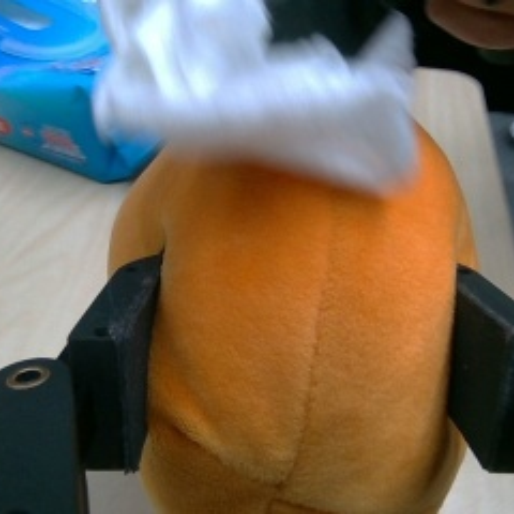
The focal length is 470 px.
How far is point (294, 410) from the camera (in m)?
0.072
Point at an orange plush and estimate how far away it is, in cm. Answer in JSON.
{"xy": [303, 427], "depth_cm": 7.2}
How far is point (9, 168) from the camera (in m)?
0.293
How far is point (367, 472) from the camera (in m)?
0.073
